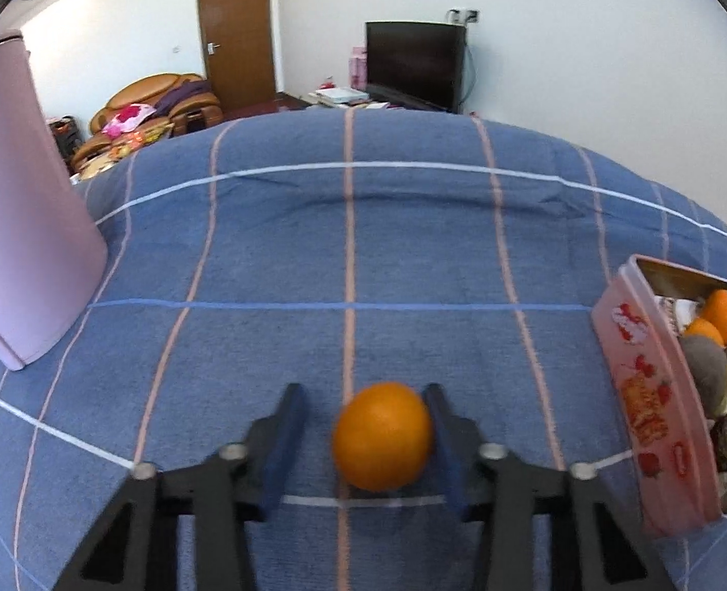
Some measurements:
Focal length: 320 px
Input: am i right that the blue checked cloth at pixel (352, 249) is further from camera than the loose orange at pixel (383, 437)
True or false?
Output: True
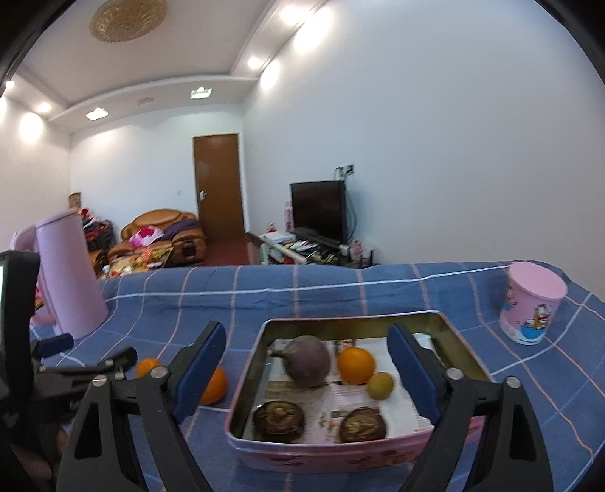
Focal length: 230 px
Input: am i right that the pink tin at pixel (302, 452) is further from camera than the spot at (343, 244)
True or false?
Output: False
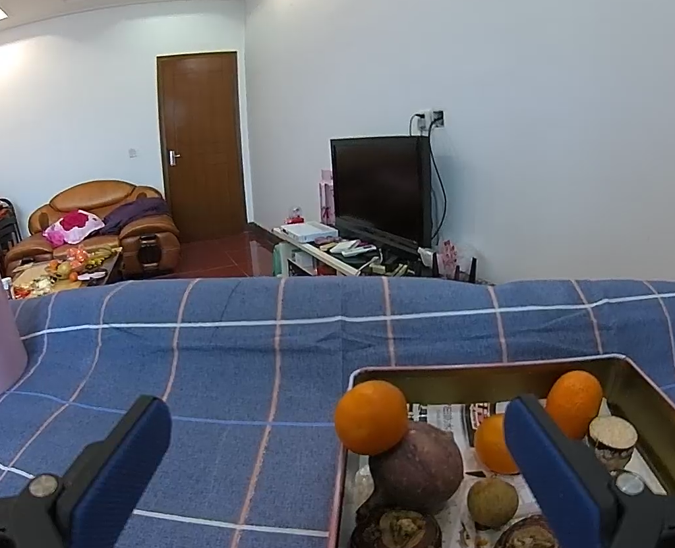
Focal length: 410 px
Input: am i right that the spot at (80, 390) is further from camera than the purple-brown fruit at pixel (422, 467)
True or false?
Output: True
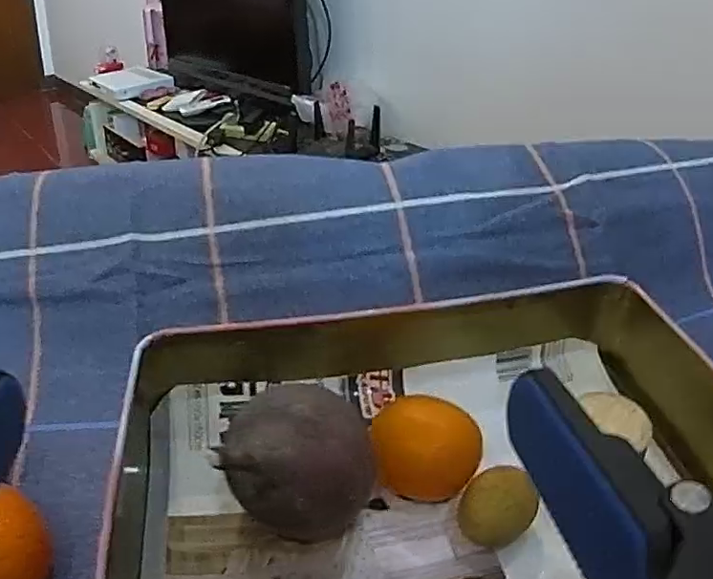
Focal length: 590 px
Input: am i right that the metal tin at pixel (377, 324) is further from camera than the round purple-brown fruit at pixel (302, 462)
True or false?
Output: True
